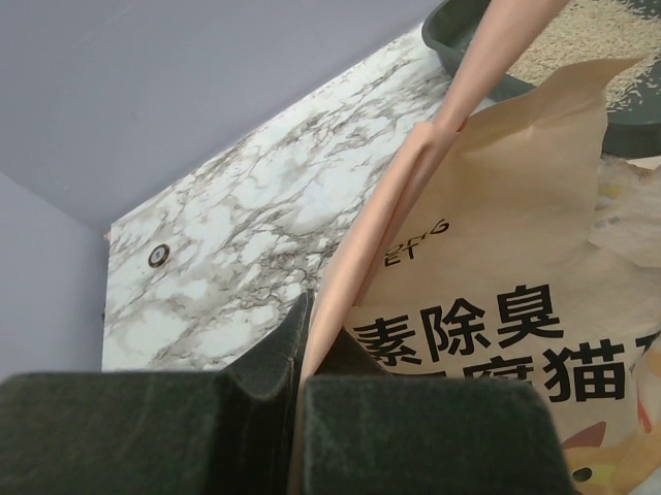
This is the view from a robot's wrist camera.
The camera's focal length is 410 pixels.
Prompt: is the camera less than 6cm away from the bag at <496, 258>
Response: no

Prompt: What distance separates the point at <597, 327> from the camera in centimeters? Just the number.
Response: 15.0

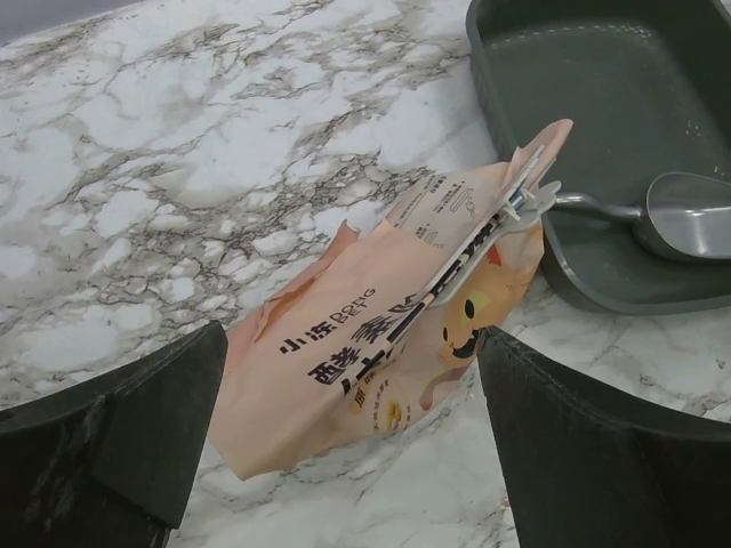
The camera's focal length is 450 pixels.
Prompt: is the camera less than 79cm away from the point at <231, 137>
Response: yes

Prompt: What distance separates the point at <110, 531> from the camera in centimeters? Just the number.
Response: 8.5

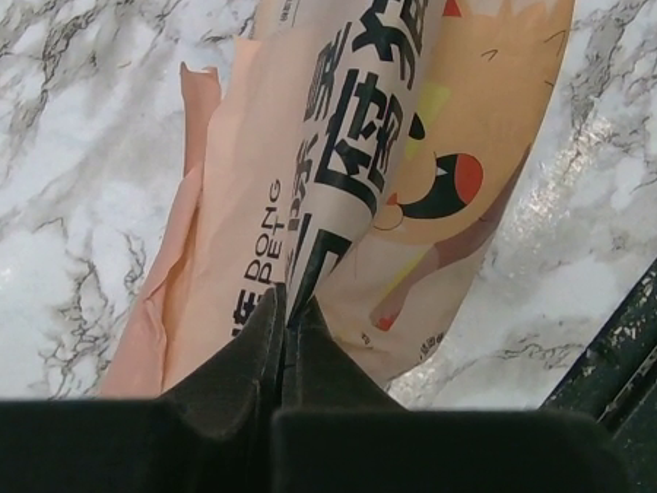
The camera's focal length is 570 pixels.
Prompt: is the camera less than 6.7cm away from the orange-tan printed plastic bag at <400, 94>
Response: no

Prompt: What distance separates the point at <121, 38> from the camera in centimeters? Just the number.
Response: 28.7

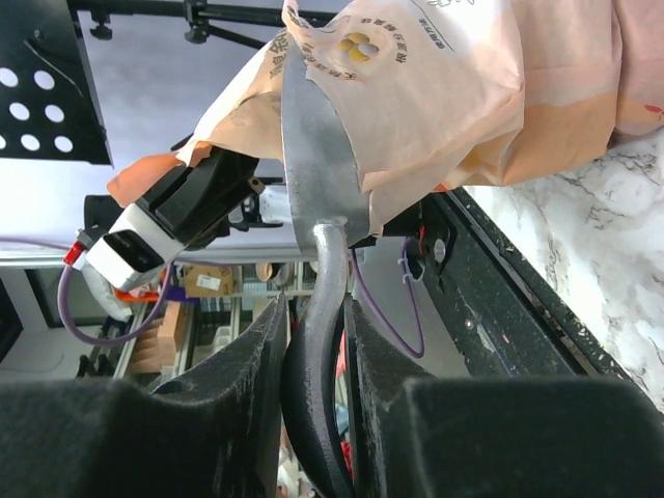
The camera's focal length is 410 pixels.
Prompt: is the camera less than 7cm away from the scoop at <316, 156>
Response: no

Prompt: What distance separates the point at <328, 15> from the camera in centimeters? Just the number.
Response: 55.2

